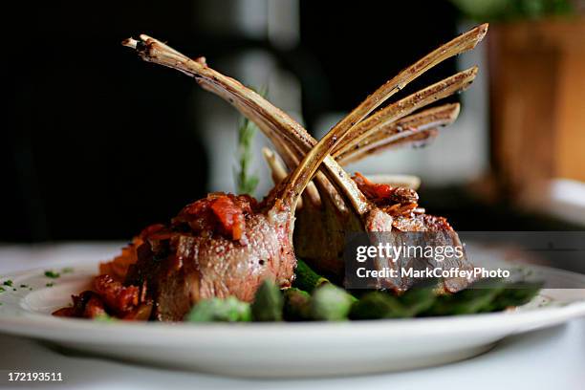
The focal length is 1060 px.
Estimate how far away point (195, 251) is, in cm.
33.6
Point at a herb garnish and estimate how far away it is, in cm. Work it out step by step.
Location: (246, 156)
Opposite edges: (244, 193), (260, 91)
Span in pixels = sqrt((260 - 244)^2 + (193 - 91)^2) = 103 px
Actual span ≈ 4.6 cm
Distance from the camera = focal length * actual span / span in pixels = 1060 * 4.6 / 103 = 47.3 cm
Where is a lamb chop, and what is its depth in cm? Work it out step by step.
Location: (351, 125)
Opposite edges: (124, 42), (448, 226)
Span in pixels = sqrt((448 - 124)^2 + (226 - 42)^2) = 373 px
Actual span ≈ 12.7 cm
Distance from the camera = focal length * actual span / span in pixels = 1060 * 12.7 / 373 = 36.1 cm
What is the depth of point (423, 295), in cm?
31.4
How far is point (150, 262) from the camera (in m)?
0.346
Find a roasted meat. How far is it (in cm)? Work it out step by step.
Location: (266, 227)
Opposite edges: (59, 312), (476, 71)
Span in pixels = sqrt((476 - 59)^2 + (312 - 71)^2) = 482 px
Actual span ≈ 16.1 cm
Distance from the camera = focal length * actual span / span in pixels = 1060 * 16.1 / 482 = 35.4 cm
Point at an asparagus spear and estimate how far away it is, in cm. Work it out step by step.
Location: (220, 311)
Opposite edges: (187, 314), (249, 310)
Span in pixels = sqrt((249 - 187)^2 + (314 - 310)^2) = 62 px
Actual span ≈ 1.9 cm
Distance from the camera = focal length * actual span / span in pixels = 1060 * 1.9 / 62 = 32.5 cm
